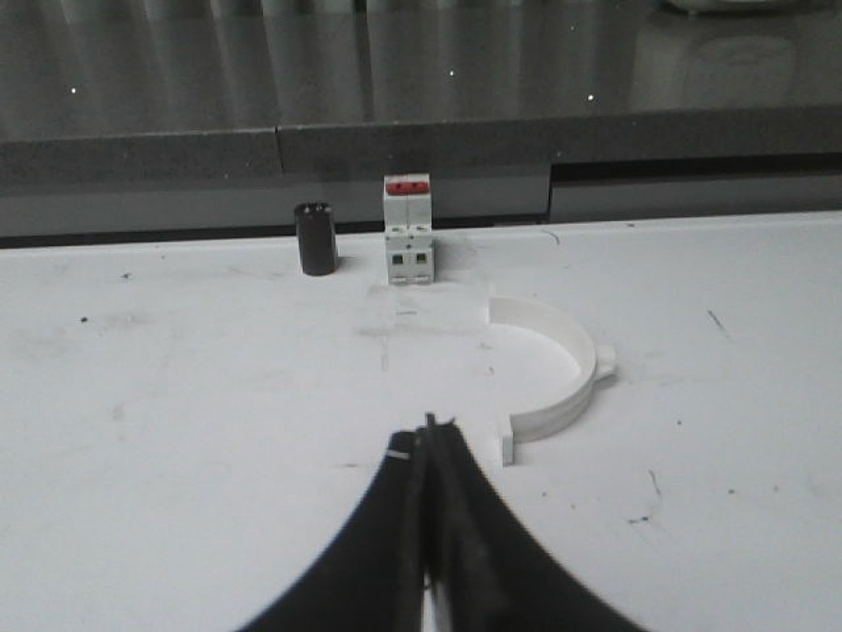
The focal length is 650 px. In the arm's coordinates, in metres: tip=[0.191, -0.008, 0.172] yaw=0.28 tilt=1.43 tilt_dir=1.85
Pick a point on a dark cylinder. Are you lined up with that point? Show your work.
Dark cylinder: at (313, 216)
Where the gripper would land if lowered vertically: below the picture
Gap right in the picture ~ -0.087 m
Gap up in the picture ~ 0.370 m
Picture right, in the arm's axes = (cos(yaw), sin(yaw)) = (cos(0.28), sin(0.28)) = (0.961, 0.276)
Picture up, in the arm's axes = (-sin(yaw), cos(yaw)) = (-0.276, 0.961)
Move = gap right * picture right + gap up * picture up = -0.087 * (0.961, 0.276) + 0.370 * (-0.276, 0.961) = (-0.186, 0.332) m
Target = tip + move = (0.191, -0.008) + (-0.186, 0.332) = (0.005, 0.324) m
Length of the move = sqrt((-0.186)**2 + 0.332**2) = 0.381 m
Lined up (within 0.02 m)? 0.381 >= 0.02, so no
